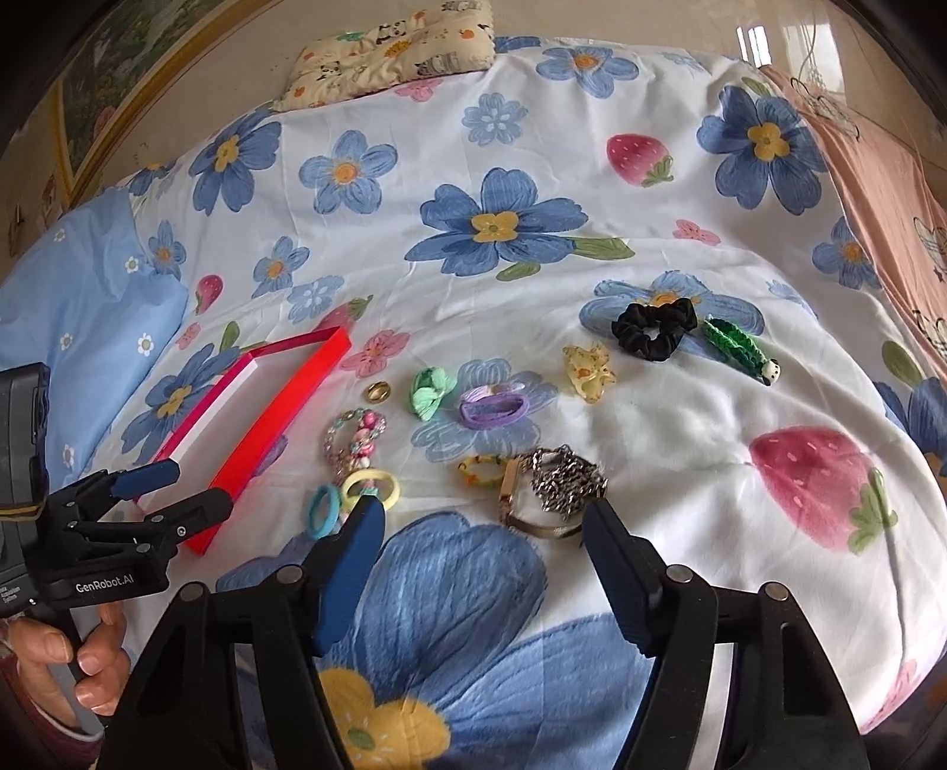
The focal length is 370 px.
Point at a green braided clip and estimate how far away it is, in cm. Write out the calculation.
Location: (432, 383)
Edges: (412, 411), (444, 369)
Span in the image = √((444 − 412)² + (411 − 369)²) = 53 px
Real span ≈ 4.2 cm
Distance from the camera = focal length × real span / span in the image = 370 × 4.2 / 53 = 29.3 cm
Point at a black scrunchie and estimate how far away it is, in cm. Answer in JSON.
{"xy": [675, 319], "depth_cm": 25.6}
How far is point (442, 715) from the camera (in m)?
0.115
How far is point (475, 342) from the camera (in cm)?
33.3
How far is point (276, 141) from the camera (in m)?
0.467
